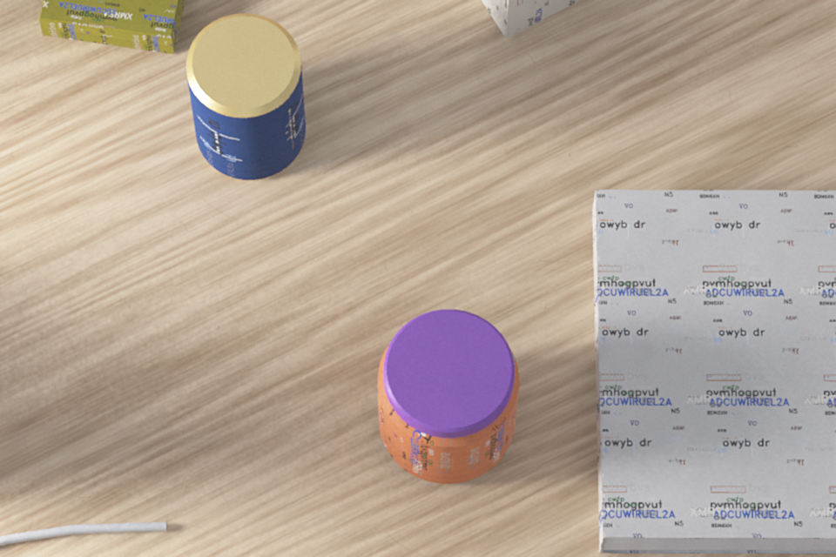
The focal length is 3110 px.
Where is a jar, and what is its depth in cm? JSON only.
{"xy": [448, 396], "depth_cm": 192.3}
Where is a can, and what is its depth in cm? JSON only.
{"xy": [246, 96], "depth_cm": 198.7}
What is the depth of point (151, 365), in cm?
203.6
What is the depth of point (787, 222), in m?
2.038
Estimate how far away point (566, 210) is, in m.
2.079
